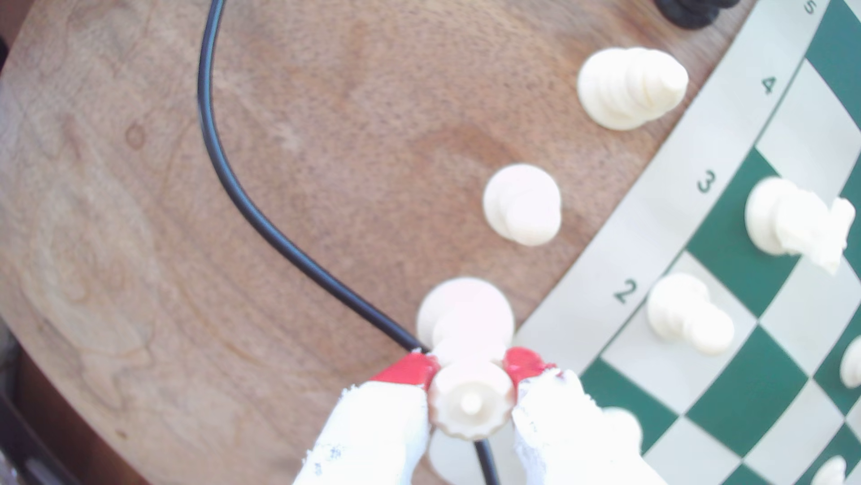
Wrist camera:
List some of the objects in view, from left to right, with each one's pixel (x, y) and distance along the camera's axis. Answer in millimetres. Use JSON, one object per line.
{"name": "white chess pawn", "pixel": [467, 323], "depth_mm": 131}
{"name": "white chess pawn", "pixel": [522, 203], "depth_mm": 121}
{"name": "white chess pawn", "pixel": [619, 89], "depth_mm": 103}
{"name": "white chess pawn", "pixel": [680, 307], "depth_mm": 125}
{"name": "white chess pawn", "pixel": [781, 218], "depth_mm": 118}
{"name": "green white chessboard", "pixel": [784, 100], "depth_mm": 124}

